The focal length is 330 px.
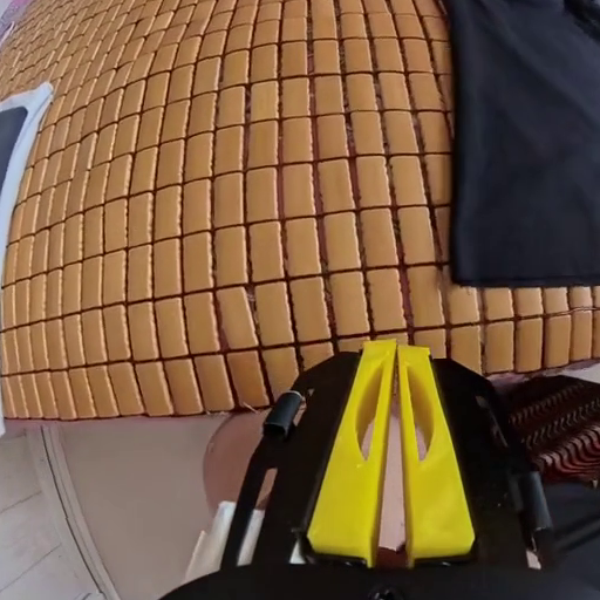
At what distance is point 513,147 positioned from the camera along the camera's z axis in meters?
0.20

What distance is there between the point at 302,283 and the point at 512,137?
192 millimetres

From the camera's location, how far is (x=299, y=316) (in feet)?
0.71

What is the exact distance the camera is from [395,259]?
0.692 ft

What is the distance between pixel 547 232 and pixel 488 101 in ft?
0.38

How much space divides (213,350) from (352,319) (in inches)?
3.80

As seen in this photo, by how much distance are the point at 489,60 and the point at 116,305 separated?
0.36 meters

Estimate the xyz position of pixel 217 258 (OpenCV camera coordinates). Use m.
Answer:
(-0.058, -0.029, 0.231)

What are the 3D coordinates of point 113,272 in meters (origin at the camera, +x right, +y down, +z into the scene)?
(-0.148, -0.024, 0.248)

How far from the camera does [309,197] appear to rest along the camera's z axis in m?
0.23

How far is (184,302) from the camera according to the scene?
9.16 inches

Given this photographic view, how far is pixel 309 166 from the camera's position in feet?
0.75

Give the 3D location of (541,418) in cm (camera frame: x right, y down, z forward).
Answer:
(40.4, 20.0, 43.2)

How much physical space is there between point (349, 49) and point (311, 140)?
0.10m

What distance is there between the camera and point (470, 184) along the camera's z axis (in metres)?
0.20

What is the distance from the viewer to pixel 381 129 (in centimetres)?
22.6

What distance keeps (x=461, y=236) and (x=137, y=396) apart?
260 mm

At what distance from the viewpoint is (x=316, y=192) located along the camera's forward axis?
22.8 centimetres
